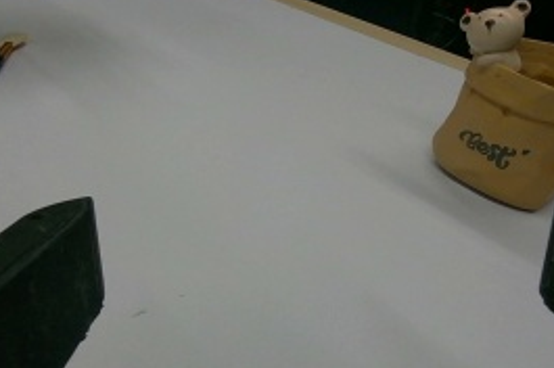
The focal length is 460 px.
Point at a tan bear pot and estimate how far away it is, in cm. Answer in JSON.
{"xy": [529, 118], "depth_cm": 23.4}
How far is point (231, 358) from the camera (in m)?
0.18
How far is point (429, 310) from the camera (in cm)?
20.1
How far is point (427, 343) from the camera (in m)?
0.19
